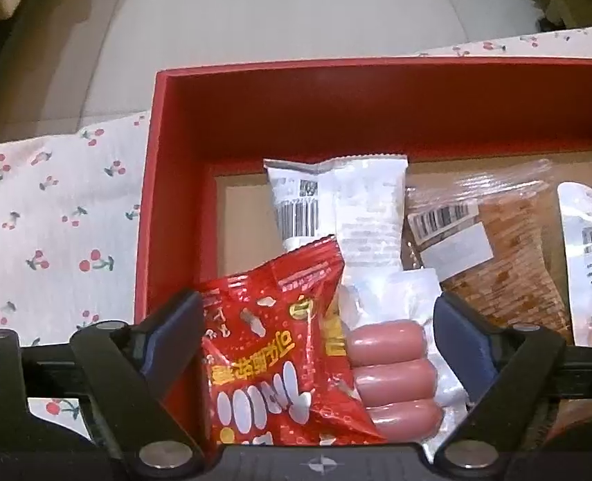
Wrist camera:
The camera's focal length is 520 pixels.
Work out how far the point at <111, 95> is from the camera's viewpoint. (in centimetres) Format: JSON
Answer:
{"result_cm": 70.2}
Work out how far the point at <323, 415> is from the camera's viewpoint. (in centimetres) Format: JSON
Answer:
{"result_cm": 17.5}
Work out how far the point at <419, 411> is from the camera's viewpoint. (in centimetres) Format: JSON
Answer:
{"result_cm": 20.0}
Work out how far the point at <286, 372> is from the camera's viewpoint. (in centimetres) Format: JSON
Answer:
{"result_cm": 18.7}
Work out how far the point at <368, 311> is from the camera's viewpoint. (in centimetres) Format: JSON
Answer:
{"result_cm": 21.9}
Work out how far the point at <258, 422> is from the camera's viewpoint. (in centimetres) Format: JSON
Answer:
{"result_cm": 19.8}
